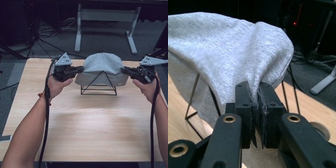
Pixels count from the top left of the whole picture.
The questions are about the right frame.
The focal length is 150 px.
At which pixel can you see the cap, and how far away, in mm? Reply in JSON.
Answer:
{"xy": [224, 52], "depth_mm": 176}

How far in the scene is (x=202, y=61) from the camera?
0.168m

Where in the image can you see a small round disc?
[317,129]

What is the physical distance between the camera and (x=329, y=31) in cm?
174.3

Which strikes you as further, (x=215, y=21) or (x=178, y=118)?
(x=178, y=118)

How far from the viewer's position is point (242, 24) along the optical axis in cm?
19.5

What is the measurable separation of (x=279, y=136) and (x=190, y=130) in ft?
0.870

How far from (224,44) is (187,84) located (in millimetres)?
71

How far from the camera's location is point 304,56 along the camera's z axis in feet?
5.261

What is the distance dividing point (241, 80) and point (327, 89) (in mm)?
1506

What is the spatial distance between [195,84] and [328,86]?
1.536 m

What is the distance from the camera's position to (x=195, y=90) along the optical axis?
183mm

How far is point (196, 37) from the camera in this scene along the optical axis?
0.602 feet

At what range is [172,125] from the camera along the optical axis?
0.990 ft

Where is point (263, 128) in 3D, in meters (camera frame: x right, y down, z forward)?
(0.006, 0.024, 0.084)

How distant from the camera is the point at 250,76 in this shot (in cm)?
12.1

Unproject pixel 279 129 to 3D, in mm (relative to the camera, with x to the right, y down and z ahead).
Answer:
(13, 23, 79)

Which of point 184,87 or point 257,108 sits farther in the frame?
point 184,87

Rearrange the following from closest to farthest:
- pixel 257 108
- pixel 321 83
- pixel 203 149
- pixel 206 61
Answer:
pixel 203 149
pixel 257 108
pixel 206 61
pixel 321 83
